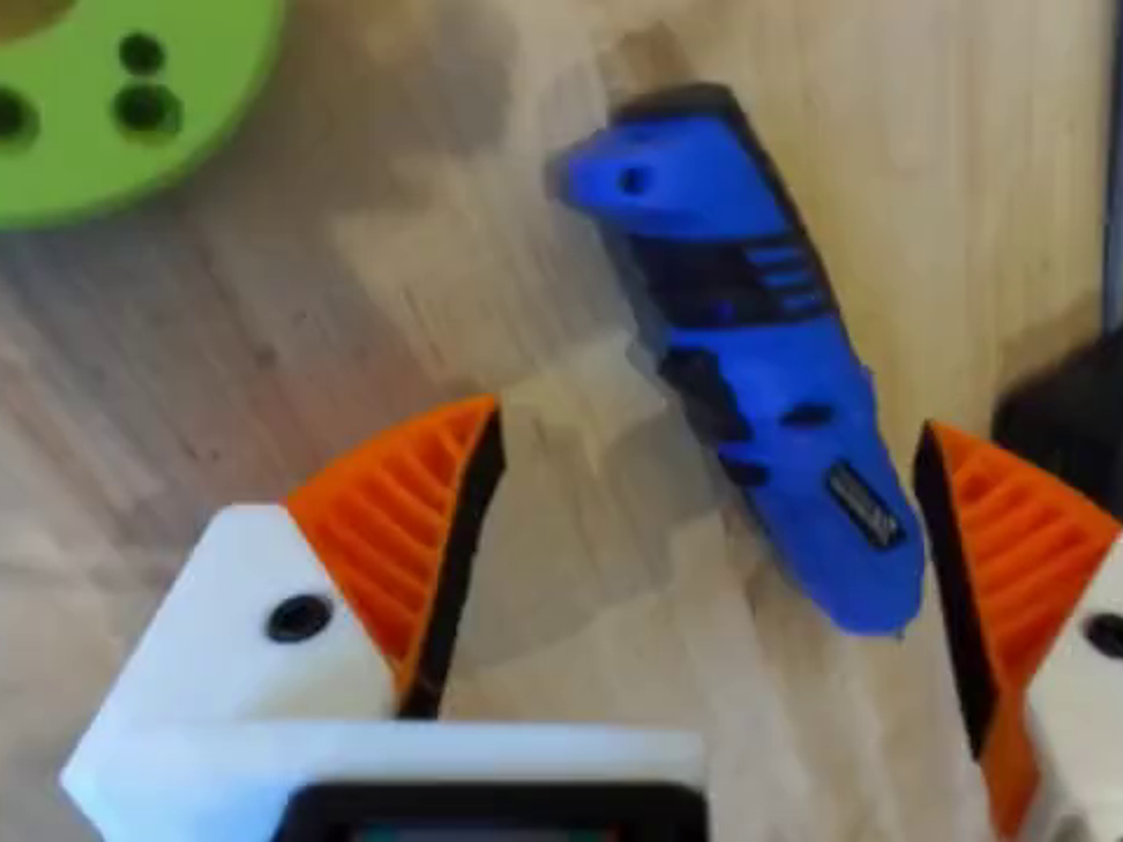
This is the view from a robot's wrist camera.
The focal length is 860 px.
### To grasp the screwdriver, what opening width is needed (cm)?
4.7 centimeters

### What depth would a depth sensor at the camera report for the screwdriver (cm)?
21.4 centimeters

